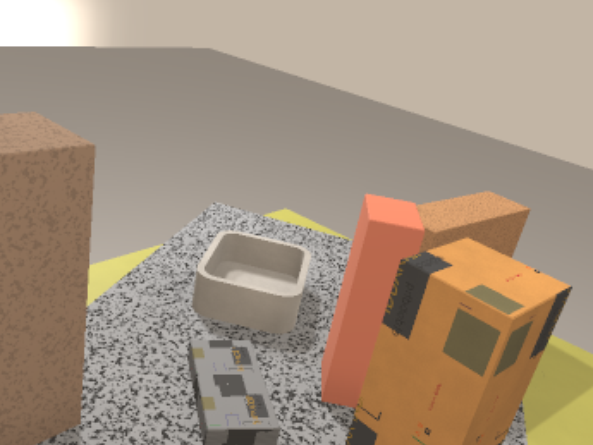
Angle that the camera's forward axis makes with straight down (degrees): 68
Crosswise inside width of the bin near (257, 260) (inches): 3.5
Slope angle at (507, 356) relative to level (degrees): 89
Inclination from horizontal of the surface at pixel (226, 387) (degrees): 0
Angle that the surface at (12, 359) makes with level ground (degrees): 90
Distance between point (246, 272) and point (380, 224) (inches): 10.2
